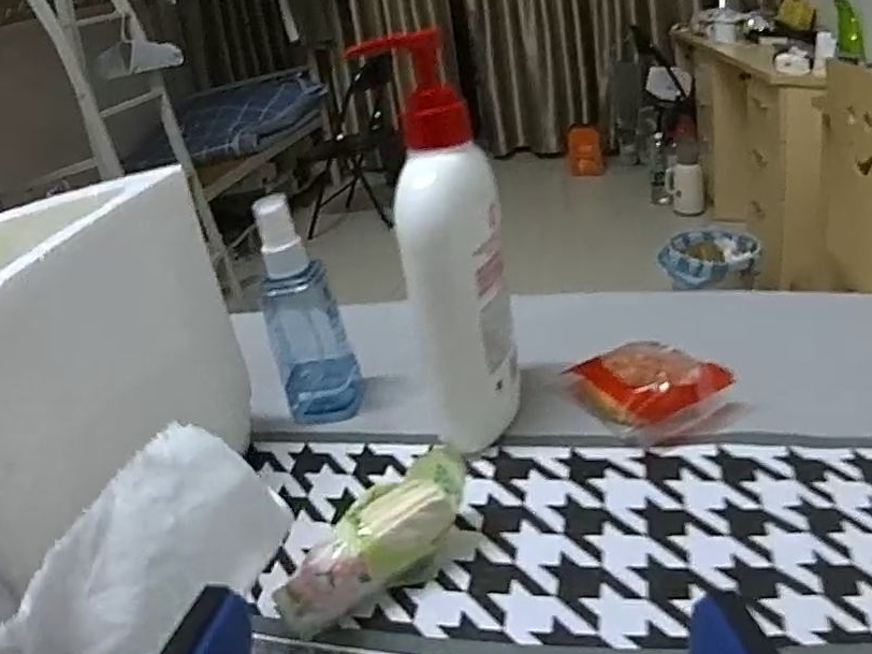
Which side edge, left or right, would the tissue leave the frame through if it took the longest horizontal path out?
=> right
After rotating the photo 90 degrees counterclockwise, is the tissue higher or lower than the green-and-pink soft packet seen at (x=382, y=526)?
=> lower
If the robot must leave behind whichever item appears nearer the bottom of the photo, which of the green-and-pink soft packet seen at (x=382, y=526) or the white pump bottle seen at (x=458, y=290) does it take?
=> the white pump bottle
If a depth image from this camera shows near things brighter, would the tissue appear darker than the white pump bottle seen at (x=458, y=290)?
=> no
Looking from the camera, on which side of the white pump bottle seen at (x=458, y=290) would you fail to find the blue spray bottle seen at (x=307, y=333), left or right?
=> right
